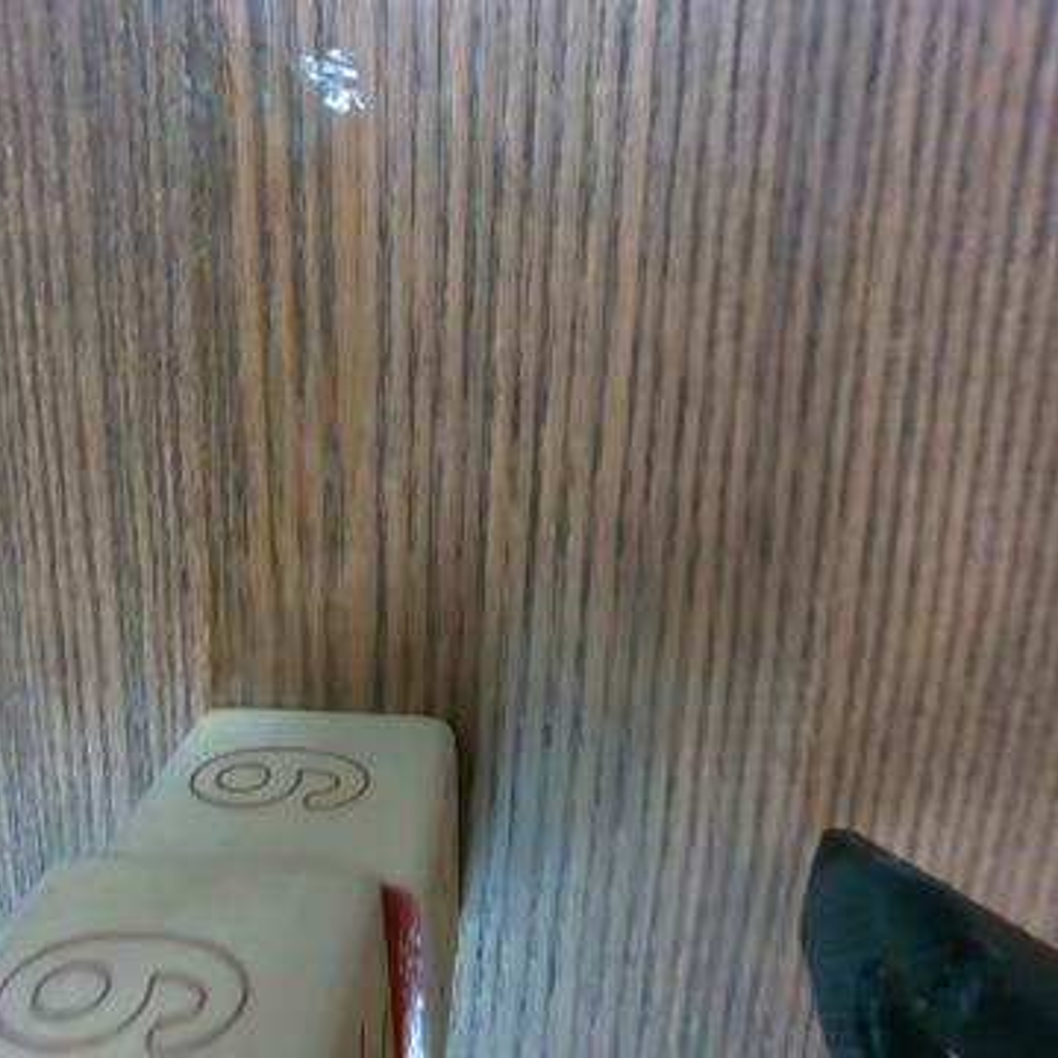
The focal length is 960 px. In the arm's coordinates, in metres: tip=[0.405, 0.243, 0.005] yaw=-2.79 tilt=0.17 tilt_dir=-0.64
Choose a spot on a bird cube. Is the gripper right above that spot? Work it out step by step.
Bird cube: at (292, 789)
Spot straight below the gripper: (388, 876)
Offset right in the picture ≈ -0.009 m
Offset up in the picture ≈ 0.010 m
Picture right, in the arm's axes = (cos(yaw), sin(yaw)) = (cos(-2.79), sin(-2.79)) = (-0.939, -0.344)
Picture up, in the arm's axes = (-sin(yaw), cos(yaw)) = (0.344, -0.939)
Move = offset right · picture right + offset up · picture up = -0.009 · (-0.939, -0.344) + 0.010 · (0.344, -0.939) = (0.012, -0.006) m
Target = tip + move = (0.405, 0.243) + (0.012, -0.006) = (0.417, 0.237) m
Distance to move = √(0.012² + (-0.006)²) = 0.013 m
Lined up (within 0.02 m)? 0.013 < 0.02, so yes
